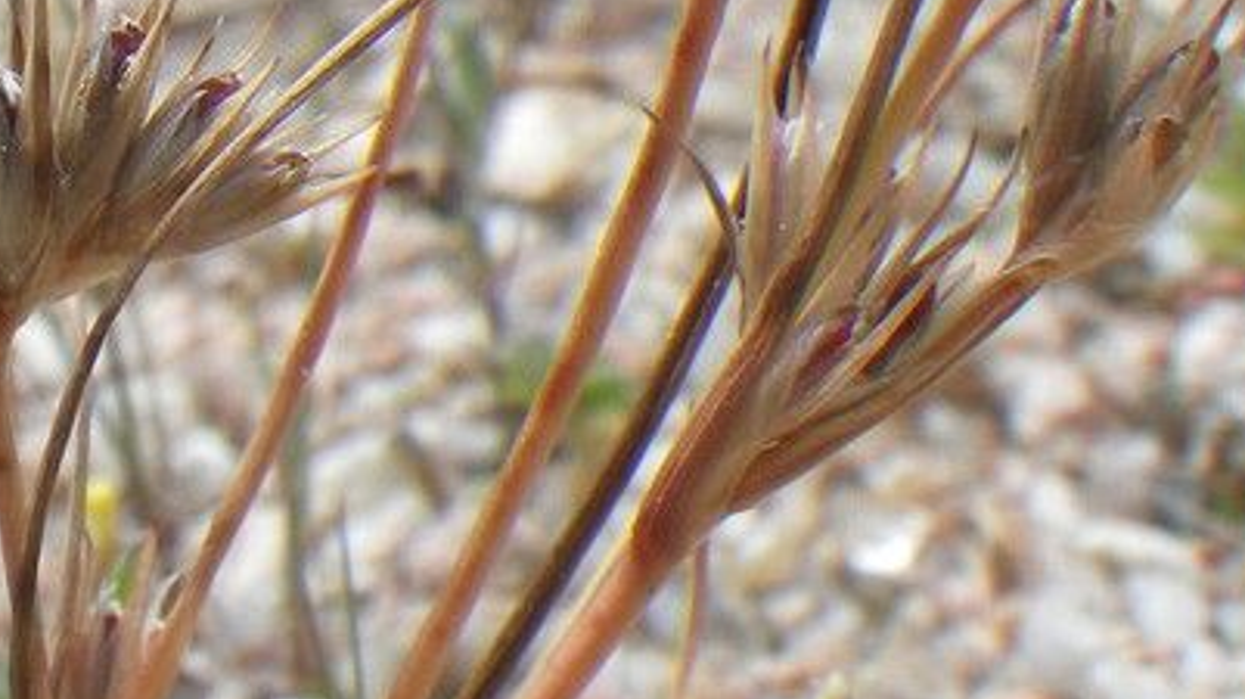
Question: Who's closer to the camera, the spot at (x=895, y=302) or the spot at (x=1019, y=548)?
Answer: the spot at (x=895, y=302)

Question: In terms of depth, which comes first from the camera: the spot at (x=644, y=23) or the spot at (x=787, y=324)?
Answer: the spot at (x=787, y=324)

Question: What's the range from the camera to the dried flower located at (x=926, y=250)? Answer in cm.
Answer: 10.6 centimeters

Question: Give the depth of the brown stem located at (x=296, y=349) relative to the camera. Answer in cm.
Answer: 11.4 centimeters

